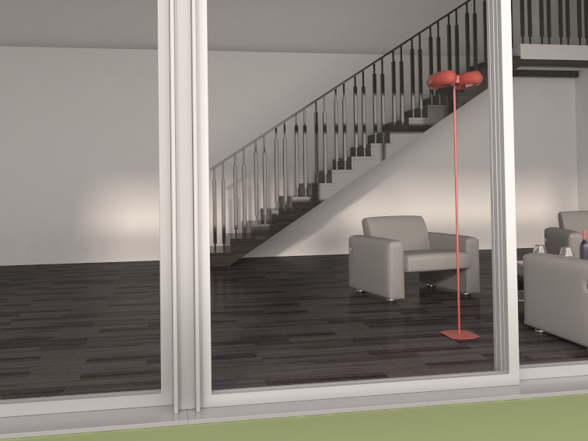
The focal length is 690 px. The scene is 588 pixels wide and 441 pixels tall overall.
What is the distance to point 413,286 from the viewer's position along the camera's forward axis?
703 centimetres

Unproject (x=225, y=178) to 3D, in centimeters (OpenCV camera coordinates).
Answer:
(-98, -61, 994)

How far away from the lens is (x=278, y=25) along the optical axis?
433 inches

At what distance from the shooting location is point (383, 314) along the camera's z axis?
18.3ft

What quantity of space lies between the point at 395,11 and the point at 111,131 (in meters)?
5.15

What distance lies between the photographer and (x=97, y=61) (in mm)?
9502

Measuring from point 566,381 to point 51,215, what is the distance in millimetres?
7602

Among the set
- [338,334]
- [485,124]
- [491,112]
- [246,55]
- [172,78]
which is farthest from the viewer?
[485,124]

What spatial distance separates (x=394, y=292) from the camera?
6.10 m

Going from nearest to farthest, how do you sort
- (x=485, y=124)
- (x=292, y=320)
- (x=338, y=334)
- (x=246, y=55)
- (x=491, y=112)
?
1. (x=491, y=112)
2. (x=338, y=334)
3. (x=292, y=320)
4. (x=246, y=55)
5. (x=485, y=124)

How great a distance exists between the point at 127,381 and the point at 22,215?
6385 millimetres

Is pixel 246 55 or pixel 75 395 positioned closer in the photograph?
pixel 75 395

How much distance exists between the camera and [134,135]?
966cm

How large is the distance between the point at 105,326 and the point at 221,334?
972 mm

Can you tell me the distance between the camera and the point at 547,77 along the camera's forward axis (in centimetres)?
1081

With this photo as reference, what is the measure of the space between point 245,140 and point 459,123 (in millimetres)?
3343

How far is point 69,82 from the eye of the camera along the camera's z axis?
31.0 feet

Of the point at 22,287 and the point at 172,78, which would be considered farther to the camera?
the point at 22,287

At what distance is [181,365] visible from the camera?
321 cm

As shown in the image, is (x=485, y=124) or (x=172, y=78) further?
(x=485, y=124)

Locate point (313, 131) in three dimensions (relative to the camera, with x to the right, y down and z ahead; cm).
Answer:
(29, -133, 1016)

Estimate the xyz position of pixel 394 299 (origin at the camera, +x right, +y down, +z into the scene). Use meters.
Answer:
(0.89, 0.70, 6.19)

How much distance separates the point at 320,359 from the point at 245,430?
1.23m
